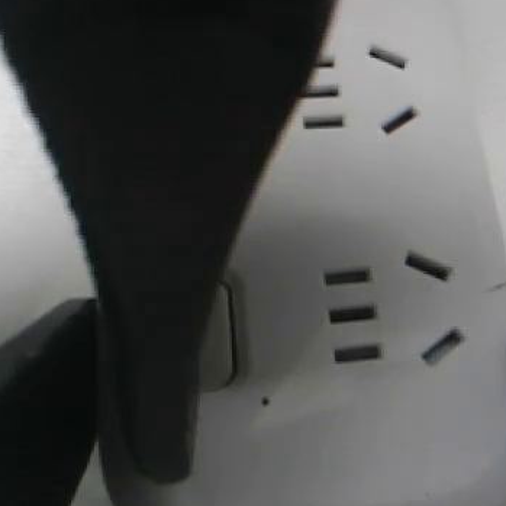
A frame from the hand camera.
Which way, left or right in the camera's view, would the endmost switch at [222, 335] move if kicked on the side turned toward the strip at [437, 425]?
left
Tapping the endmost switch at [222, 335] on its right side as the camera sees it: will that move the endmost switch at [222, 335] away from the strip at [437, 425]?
yes
